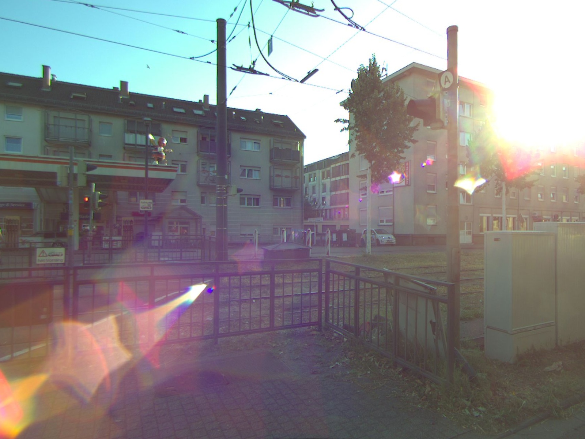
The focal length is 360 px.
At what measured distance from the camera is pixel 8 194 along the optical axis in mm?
31376

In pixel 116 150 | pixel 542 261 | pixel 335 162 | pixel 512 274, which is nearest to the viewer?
pixel 512 274

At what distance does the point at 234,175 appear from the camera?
38793mm

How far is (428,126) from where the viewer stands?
3.63 metres

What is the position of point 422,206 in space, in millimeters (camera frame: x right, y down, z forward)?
(11242, -1117, 30505)

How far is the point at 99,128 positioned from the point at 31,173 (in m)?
11.6

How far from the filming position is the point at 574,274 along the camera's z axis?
414 cm

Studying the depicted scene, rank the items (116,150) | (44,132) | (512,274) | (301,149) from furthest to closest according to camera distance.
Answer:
(301,149), (116,150), (44,132), (512,274)

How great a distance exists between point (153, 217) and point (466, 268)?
30.5 meters

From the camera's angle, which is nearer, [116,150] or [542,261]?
[542,261]

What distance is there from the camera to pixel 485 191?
112 ft

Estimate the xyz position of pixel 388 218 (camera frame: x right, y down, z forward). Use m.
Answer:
(8.92, -0.11, 32.86)

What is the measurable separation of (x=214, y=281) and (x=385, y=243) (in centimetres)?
2242

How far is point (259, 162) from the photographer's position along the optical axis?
3995 cm

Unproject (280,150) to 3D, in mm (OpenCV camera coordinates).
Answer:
(-1255, -7270, 39601)

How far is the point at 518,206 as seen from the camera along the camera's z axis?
36773 millimetres

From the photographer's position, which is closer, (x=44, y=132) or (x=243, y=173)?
(x=44, y=132)

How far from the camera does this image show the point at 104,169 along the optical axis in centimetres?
2179

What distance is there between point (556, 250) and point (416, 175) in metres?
27.6

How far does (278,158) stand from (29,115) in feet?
72.6

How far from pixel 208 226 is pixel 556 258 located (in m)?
35.7

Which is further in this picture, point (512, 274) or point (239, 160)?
point (239, 160)

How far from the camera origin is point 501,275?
3632 mm
